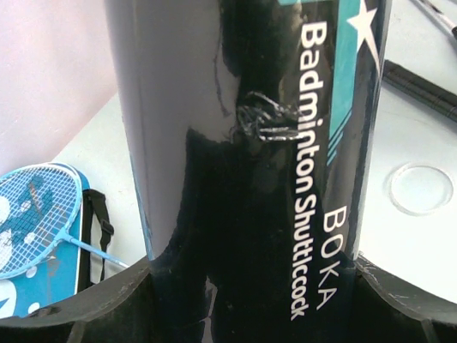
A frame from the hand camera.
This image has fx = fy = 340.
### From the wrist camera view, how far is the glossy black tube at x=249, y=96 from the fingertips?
roughly 9.5 centimeters

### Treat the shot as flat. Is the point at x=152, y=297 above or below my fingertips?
below

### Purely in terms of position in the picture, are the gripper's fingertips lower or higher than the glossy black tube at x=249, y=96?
lower

